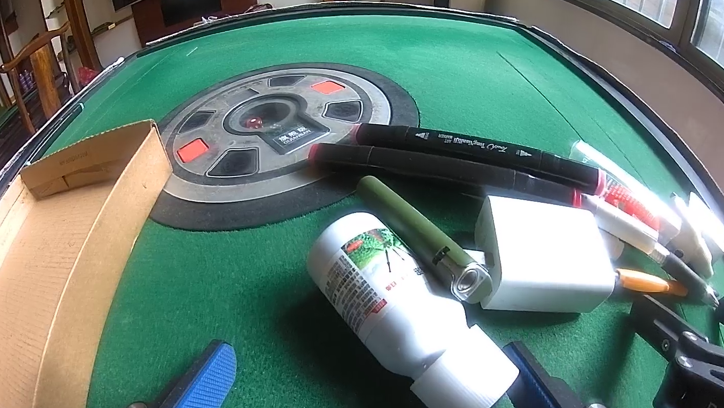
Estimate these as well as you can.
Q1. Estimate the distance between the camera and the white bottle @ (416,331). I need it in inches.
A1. The white bottle @ (416,331) sits about 3.3 inches away.

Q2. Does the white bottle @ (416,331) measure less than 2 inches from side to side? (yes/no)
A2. yes

